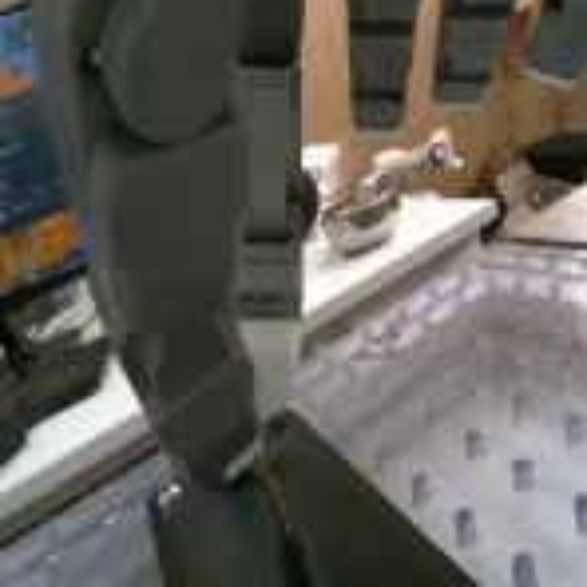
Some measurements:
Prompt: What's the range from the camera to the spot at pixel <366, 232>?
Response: 72.6 centimetres

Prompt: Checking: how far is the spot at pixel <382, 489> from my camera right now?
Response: 19.4 centimetres

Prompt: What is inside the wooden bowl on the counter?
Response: The bowl is shiny metal, not wooden.

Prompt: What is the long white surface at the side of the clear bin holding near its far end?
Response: A shiny bowl and a white object with an arm-like shape are on the white surface.

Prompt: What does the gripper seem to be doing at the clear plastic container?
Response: Reaching into or over it

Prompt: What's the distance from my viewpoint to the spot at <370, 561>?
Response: 15.3 centimetres

